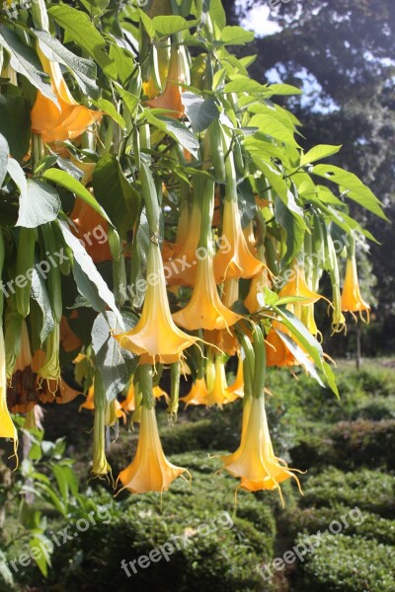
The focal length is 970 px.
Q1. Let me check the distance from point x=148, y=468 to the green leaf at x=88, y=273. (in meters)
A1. 0.31

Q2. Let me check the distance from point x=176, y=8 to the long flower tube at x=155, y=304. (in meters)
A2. 0.48

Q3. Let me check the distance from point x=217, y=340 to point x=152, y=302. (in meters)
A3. 0.18

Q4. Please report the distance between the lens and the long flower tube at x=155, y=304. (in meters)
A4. 1.19

